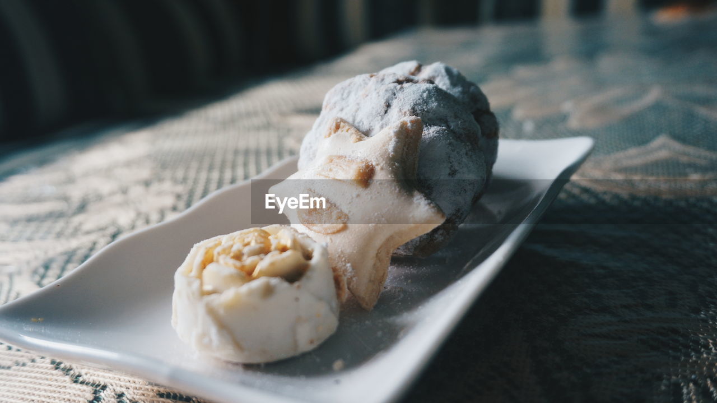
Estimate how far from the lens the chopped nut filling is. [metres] 0.179 metres
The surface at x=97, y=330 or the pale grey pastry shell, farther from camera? the pale grey pastry shell
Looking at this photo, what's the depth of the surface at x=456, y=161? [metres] 0.213 metres
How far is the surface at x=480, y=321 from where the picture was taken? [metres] 0.188 metres
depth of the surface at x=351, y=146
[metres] 0.207 metres
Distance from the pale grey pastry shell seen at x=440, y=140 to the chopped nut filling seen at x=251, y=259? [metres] 0.067 metres
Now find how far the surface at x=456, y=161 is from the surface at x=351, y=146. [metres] 0.030 metres
